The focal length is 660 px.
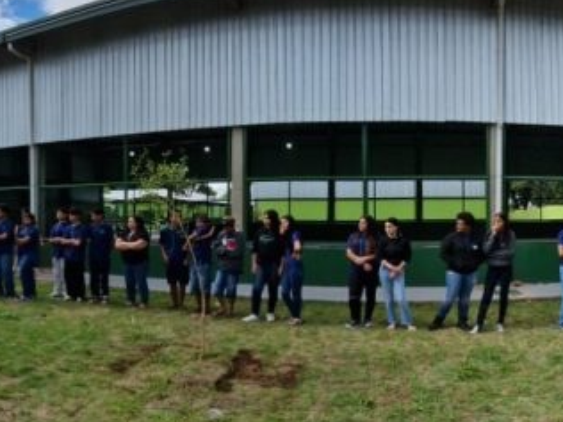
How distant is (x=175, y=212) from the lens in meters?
9.48

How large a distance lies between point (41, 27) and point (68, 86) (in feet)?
4.52

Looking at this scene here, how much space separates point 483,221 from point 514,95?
7.90 feet

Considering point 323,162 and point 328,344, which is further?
point 323,162

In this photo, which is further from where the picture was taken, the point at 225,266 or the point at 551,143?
the point at 551,143

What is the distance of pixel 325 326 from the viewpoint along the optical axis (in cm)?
953

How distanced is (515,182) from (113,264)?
822 cm

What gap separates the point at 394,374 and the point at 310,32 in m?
7.53

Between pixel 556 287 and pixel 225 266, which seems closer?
pixel 225 266

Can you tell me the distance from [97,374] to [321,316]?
192 inches

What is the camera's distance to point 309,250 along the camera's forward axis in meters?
12.5

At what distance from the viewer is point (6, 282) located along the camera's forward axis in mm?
11031

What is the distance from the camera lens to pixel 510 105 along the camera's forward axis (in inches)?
525

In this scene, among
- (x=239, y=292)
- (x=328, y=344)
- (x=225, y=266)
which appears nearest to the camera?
(x=328, y=344)

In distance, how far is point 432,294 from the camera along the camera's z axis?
12.8 meters

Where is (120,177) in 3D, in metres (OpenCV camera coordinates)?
(-3.64, -0.76, 14.14)

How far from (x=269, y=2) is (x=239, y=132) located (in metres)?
2.49

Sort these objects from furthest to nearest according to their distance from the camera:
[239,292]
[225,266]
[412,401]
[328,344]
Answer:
[239,292]
[225,266]
[328,344]
[412,401]

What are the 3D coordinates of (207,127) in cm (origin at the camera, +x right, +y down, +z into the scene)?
(-156, -164, 1289)

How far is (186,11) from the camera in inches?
513

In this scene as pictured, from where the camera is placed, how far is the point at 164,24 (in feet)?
43.3

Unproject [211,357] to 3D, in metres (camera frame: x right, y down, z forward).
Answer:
(-0.84, 1.60, 7.27)

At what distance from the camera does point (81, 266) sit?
10941mm
